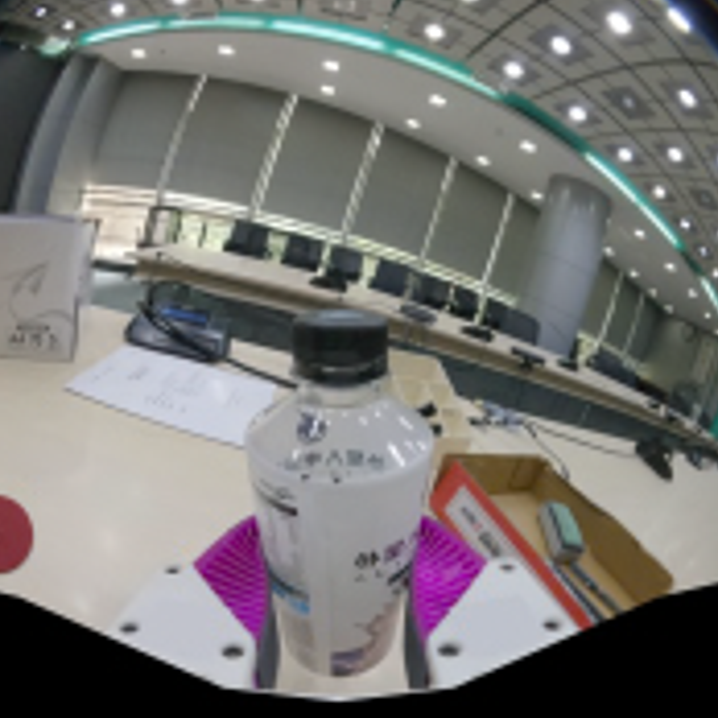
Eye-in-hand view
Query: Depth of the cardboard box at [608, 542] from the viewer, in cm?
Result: 36.5 cm.
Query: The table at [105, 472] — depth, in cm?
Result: Looks like 28.2 cm.
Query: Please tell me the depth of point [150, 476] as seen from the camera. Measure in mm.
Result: 308 mm.
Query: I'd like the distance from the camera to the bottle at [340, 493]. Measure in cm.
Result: Estimated at 8.4 cm.
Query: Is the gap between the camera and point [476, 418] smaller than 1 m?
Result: Yep
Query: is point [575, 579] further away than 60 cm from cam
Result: Nope
